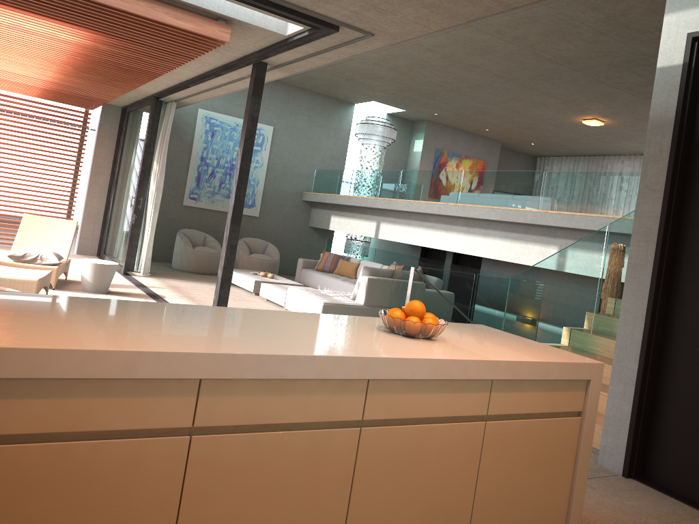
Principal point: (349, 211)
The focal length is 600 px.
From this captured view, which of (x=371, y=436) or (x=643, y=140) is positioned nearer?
(x=371, y=436)

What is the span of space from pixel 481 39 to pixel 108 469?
8.13m

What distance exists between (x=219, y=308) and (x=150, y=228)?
7835 millimetres

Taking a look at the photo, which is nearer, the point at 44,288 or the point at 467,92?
the point at 44,288

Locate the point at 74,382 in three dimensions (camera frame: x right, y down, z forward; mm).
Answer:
(-739, 459, 1619)

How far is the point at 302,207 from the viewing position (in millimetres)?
14073

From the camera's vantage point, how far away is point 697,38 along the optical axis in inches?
158

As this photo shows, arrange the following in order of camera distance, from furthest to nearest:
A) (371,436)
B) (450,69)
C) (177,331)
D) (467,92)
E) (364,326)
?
(467,92), (450,69), (364,326), (371,436), (177,331)

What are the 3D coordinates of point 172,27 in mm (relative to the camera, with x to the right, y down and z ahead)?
(-1503, -1560, 5119)

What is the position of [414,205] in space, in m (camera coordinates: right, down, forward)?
(1.12, -0.11, 10.46)

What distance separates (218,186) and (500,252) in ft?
21.4

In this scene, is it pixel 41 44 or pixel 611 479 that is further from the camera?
pixel 41 44

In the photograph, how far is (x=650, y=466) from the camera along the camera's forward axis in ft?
13.0

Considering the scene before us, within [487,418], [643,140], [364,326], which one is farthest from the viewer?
[643,140]

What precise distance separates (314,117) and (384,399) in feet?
40.4

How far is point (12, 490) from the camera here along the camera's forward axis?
156 cm

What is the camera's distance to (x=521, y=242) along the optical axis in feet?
28.5

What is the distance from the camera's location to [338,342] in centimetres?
226

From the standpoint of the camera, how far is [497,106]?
12586mm

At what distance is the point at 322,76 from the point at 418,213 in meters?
3.71

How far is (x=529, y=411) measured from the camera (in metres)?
2.57

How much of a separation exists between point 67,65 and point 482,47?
5.73 metres

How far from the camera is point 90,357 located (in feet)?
5.32
